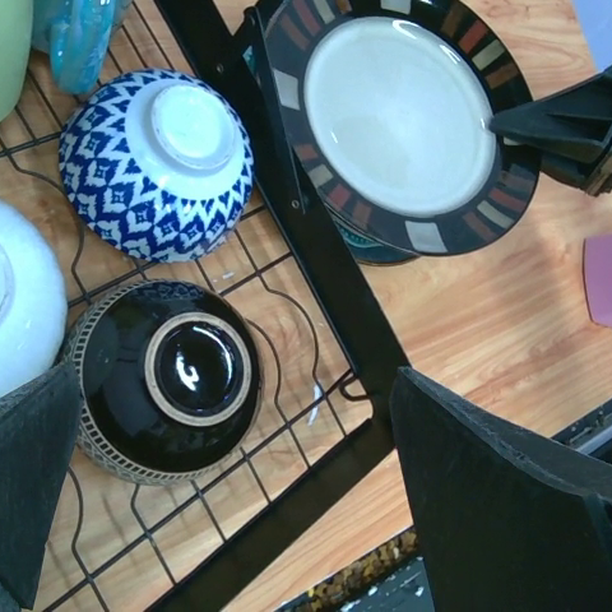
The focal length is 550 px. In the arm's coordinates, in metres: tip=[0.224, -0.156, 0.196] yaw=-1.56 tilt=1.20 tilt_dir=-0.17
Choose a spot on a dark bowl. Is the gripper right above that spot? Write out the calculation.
Dark bowl: at (161, 349)
Where the gripper would land: (127, 407)
Gap right in the picture: about 0.011 m
Gap up in the picture: about 0.026 m
Picture right, in the arm's axes = (cos(yaw), sin(yaw)) = (cos(-1.56), sin(-1.56)) = (0.011, -1.000)
Picture up, in the arm's axes = (-sin(yaw), cos(yaw)) = (1.000, 0.011)
Move = gap right * picture right + gap up * picture up = 0.011 * (0.011, -1.000) + 0.026 * (1.000, 0.011) = (0.026, -0.011) m
Target = tip + move = (0.224, -0.156) + (0.026, -0.011) = (0.250, -0.167) m
Distance to move = sqrt(0.026^2 + (-0.011)^2) = 0.028 m
Lined up (within 0.02 m)? 0.028 >= 0.02, so no
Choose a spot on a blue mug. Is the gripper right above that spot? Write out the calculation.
Blue mug: at (66, 38)
Where the gripper would land: (127, 407)
Gap right in the picture: about -0.044 m
Gap up in the picture: about 0.171 m
Picture right, in the arm's axes = (cos(yaw), sin(yaw)) = (cos(-1.56), sin(-1.56)) = (0.011, -1.000)
Picture up, in the arm's axes = (-sin(yaw), cos(yaw)) = (1.000, 0.011)
Move = gap right * picture right + gap up * picture up = -0.044 * (0.011, -1.000) + 0.171 * (1.000, 0.011) = (0.171, 0.046) m
Target = tip + move = (0.224, -0.156) + (0.171, 0.046) = (0.395, -0.110) m
Distance to move = sqrt(0.171^2 + 0.046^2) = 0.177 m
Lined up (within 0.02 m)? 0.177 >= 0.02, so no
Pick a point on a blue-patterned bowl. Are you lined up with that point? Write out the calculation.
Blue-patterned bowl: at (153, 147)
Where the gripper would land: (127, 407)
Gap right in the picture: about 0.003 m
Gap up in the picture: about 0.130 m
Picture right, in the arm's axes = (cos(yaw), sin(yaw)) = (cos(-1.56), sin(-1.56)) = (0.011, -1.000)
Picture up, in the arm's axes = (-sin(yaw), cos(yaw)) = (1.000, 0.011)
Move = gap right * picture right + gap up * picture up = 0.003 * (0.011, -1.000) + 0.130 * (1.000, 0.011) = (0.130, -0.002) m
Target = tip + move = (0.224, -0.156) + (0.130, -0.002) = (0.354, -0.158) m
Distance to move = sqrt(0.130^2 + (-0.002)^2) = 0.130 m
Lined up (within 0.02 m)? 0.130 >= 0.02, so no
